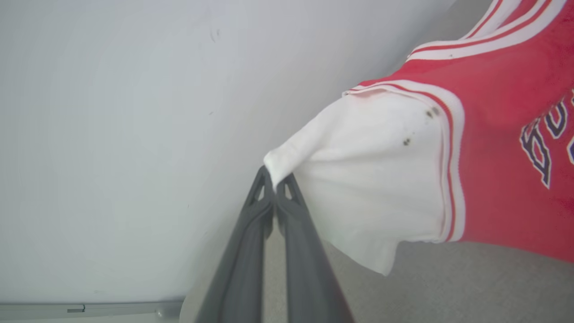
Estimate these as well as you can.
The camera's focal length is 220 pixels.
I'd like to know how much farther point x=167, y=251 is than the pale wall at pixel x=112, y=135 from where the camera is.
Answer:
167 mm
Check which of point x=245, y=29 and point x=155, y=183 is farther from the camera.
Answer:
Point x=155, y=183
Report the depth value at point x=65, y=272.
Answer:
451 mm
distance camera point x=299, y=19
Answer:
404 mm
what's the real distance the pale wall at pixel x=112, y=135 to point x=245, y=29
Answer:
290 mm
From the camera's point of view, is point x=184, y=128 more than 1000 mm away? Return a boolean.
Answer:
False
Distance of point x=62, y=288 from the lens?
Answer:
456 mm
